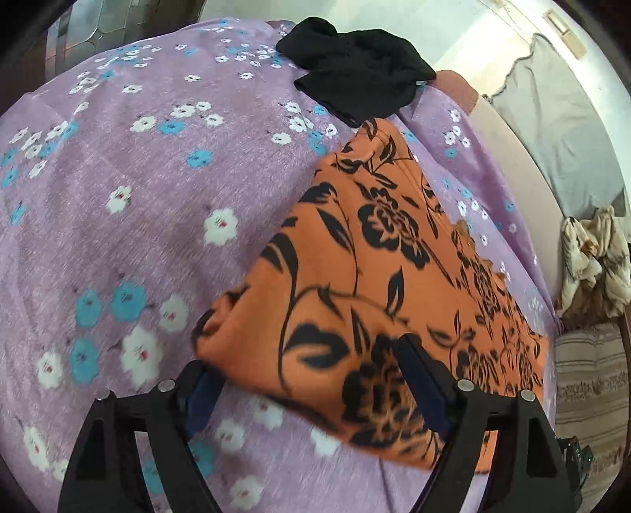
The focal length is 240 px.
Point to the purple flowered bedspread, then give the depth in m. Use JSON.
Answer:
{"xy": [138, 190], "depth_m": 0.120}

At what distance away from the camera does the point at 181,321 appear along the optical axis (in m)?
0.106

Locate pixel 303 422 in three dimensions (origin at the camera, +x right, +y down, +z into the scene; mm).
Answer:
(-6, 83, 114)

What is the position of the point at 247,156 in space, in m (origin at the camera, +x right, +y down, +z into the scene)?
(-0.054, -0.092, 0.175)

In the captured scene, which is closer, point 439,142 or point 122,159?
point 122,159

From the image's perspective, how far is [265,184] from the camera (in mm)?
170

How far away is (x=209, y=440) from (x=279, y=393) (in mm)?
49

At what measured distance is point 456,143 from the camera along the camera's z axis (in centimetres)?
36.6

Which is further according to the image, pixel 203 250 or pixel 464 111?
pixel 464 111

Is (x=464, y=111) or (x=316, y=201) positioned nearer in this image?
(x=316, y=201)

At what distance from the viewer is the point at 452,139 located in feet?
1.200

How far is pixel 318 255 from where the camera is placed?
0.377 feet

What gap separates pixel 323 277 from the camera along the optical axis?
0.367 ft

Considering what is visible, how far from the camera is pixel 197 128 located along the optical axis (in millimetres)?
165

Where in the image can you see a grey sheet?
(552, 130)

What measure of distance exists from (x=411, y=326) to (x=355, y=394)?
58mm

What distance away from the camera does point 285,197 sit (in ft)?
0.571

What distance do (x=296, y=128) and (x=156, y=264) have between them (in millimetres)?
194

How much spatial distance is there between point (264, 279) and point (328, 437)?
3.86 inches

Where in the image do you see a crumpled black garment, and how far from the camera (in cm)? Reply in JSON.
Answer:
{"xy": [355, 83], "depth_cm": 28.4}
